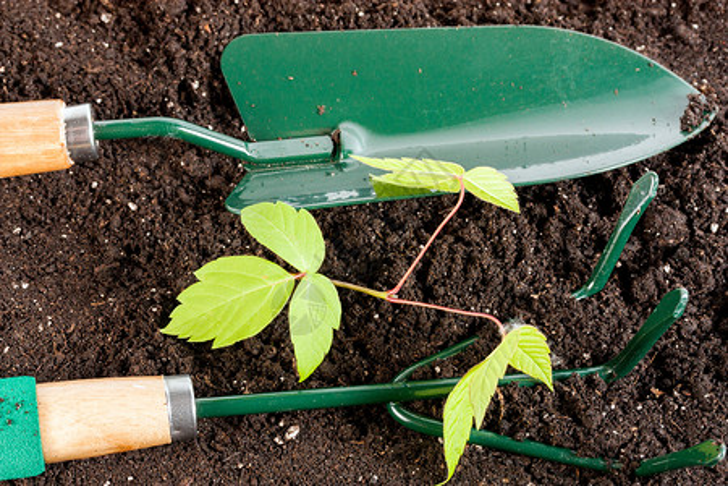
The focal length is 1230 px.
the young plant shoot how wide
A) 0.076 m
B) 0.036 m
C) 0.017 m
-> A)
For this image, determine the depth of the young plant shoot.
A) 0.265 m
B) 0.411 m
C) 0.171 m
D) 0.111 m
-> B)
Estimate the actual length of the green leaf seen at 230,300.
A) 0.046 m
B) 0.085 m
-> A)
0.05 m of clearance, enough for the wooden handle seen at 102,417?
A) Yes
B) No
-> A)
